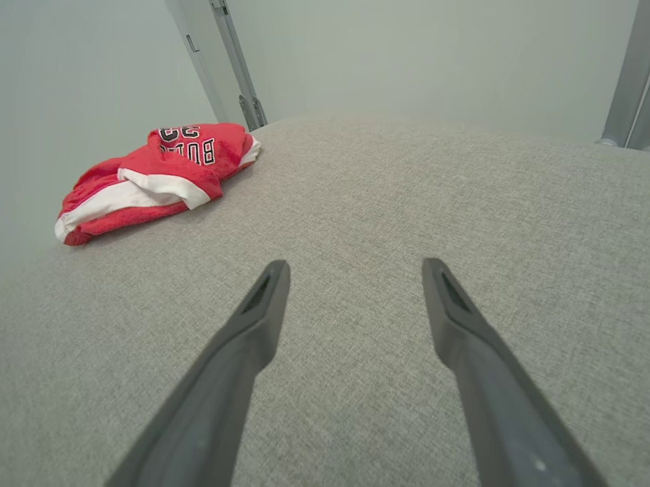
**Question:** How far does point (384, 448) lie from the point of view of this shot?
a: 7.9 centimetres
b: 35.5 centimetres
c: 13.1 centimetres
d: 21.6 centimetres
**Answer:** c

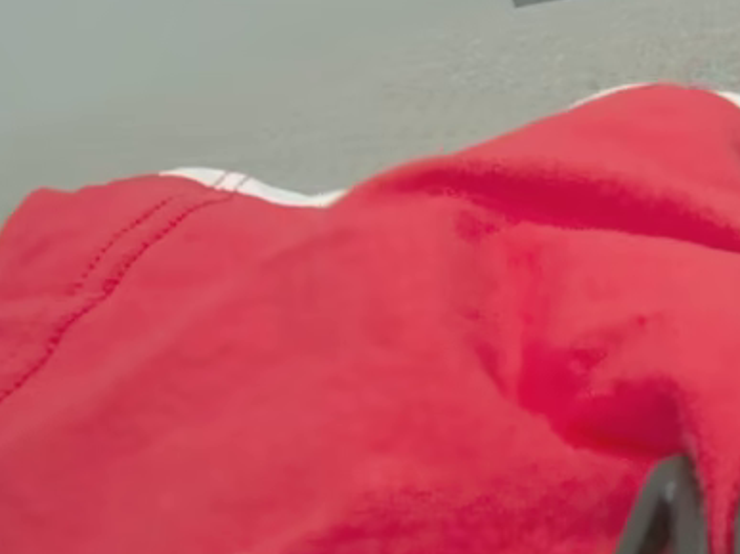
**Question:** How far does point (584, 207) lie from the point of view of this shot?
a: 14.1 centimetres
b: 7.9 centimetres
c: 4.4 centimetres
**Answer:** a

